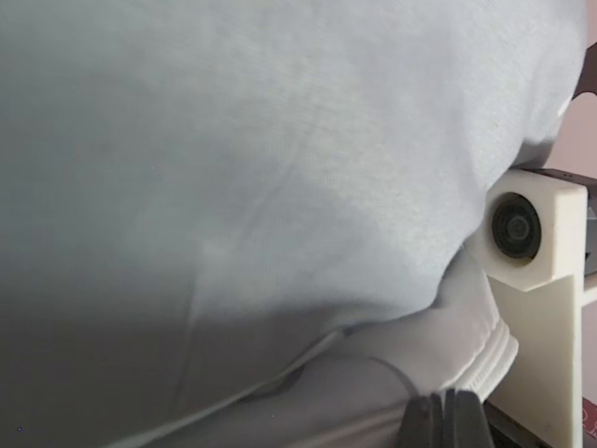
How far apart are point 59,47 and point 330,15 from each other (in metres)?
0.029

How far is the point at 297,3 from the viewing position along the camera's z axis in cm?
5.7

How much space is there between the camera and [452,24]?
7.2 cm

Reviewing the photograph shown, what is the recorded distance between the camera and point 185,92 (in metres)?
0.057

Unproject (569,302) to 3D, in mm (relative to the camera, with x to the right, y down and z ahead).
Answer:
(81, 23, 126)

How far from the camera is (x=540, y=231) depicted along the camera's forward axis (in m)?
0.120

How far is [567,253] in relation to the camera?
0.119 m

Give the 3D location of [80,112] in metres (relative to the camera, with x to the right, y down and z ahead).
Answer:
(-0.022, -0.011, 0.056)

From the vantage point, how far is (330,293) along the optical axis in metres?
0.099

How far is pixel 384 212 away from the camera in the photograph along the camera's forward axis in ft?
0.288

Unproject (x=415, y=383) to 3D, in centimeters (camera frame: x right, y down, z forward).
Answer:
(2.6, 3.3, 10.3)

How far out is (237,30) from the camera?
0.055 metres

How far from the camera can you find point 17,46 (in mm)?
52
